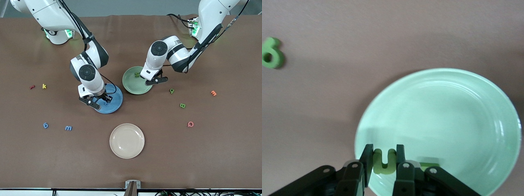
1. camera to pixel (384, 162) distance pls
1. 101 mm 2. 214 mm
2. 214 mm
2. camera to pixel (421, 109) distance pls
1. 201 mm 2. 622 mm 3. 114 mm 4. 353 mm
1. 201 mm
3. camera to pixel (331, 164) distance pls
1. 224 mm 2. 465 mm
1. 224 mm
